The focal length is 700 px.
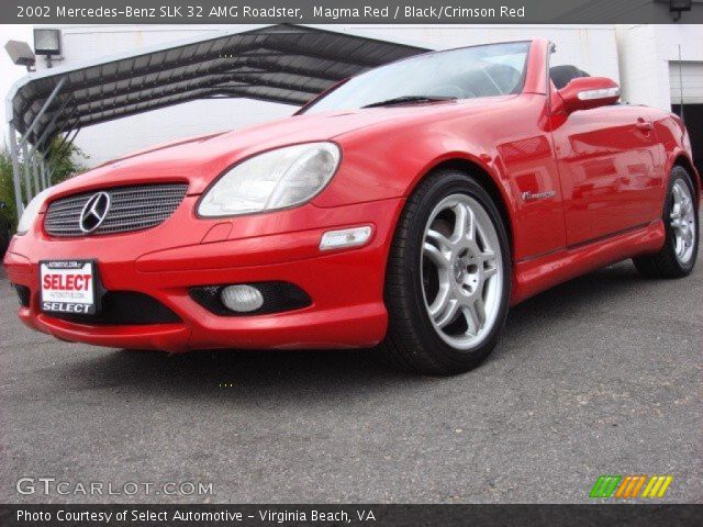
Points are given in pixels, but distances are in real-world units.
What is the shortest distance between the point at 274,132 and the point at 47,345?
177 cm

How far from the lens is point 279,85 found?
14742 millimetres

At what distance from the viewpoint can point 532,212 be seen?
2.73 metres

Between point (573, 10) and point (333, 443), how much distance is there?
19.8 metres

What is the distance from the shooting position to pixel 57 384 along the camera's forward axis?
2586 mm

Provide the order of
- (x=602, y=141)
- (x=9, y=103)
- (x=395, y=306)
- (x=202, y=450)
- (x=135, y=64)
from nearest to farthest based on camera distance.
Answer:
(x=202, y=450) < (x=395, y=306) < (x=602, y=141) < (x=9, y=103) < (x=135, y=64)

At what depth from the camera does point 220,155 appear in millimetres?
2240

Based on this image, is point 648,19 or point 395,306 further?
point 648,19

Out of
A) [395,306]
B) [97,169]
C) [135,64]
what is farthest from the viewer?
[135,64]

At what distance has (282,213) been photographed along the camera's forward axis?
80.4 inches

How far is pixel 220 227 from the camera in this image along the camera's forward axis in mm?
2059

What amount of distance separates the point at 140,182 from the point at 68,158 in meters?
15.0

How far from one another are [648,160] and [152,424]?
2.87m

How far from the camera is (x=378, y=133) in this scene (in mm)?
2264

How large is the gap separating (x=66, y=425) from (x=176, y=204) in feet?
2.43

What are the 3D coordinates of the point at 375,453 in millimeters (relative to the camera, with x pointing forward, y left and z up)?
(1742, -59, -477)

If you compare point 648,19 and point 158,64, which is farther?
point 648,19

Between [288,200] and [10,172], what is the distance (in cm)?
1457

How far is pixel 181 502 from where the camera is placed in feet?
5.01

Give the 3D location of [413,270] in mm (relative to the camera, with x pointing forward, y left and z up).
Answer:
(2199, -196, -23)

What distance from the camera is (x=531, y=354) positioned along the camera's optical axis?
102 inches

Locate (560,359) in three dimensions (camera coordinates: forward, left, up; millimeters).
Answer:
(2480, -746, -343)

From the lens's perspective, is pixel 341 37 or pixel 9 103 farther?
pixel 341 37
